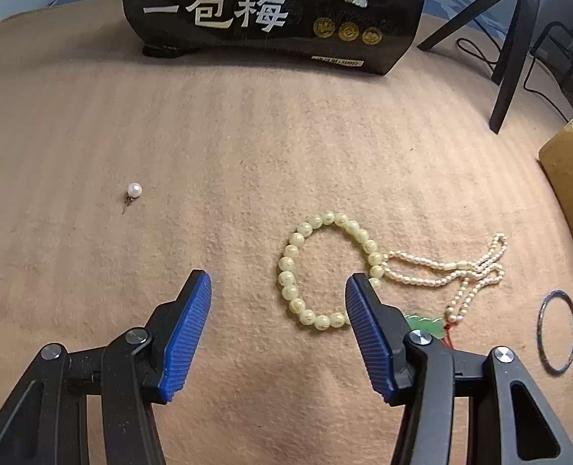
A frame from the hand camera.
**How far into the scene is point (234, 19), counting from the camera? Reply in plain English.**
It's roughly 0.181 m from the lens.

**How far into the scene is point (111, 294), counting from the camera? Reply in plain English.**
It's roughly 0.132 m from the lens.

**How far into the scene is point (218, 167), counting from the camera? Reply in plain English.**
It's roughly 0.172 m from the lens.

